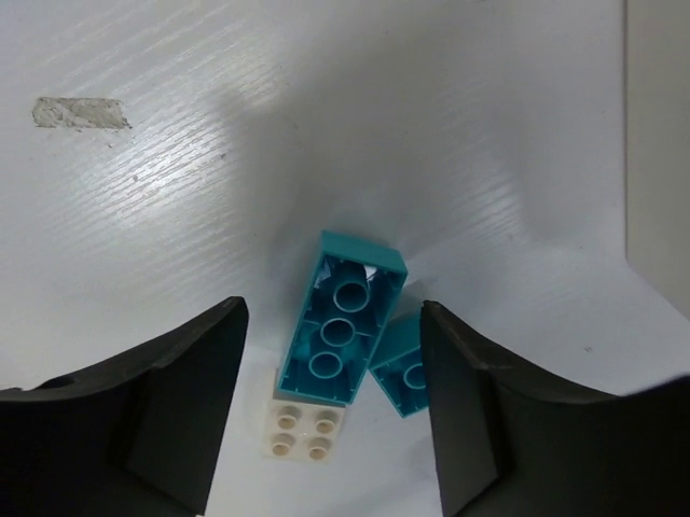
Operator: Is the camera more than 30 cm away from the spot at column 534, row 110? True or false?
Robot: False
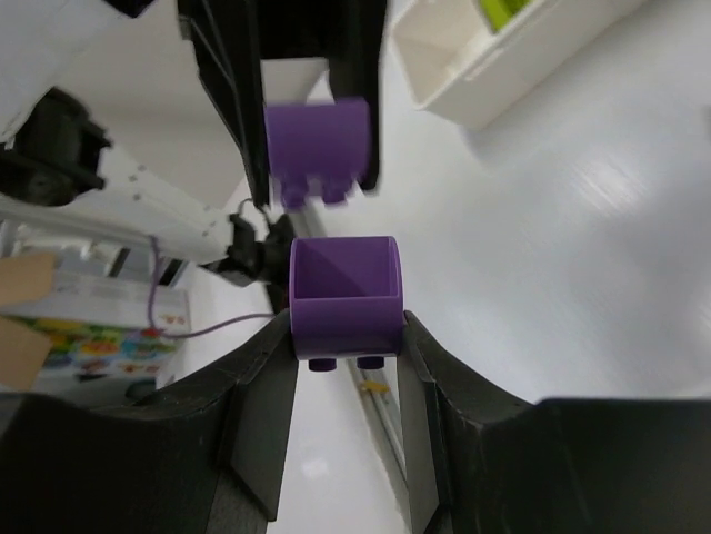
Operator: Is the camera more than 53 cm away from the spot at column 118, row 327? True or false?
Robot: True
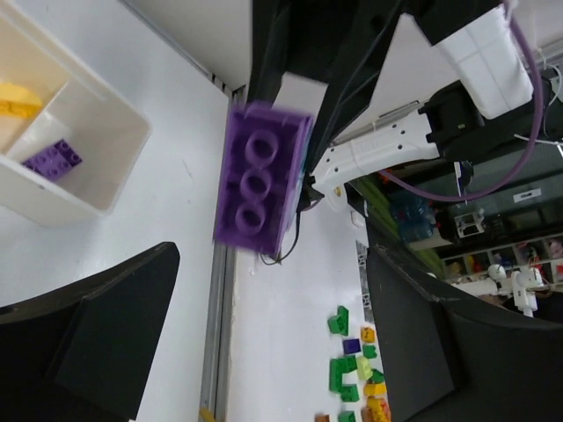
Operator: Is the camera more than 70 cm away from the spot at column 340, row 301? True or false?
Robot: True
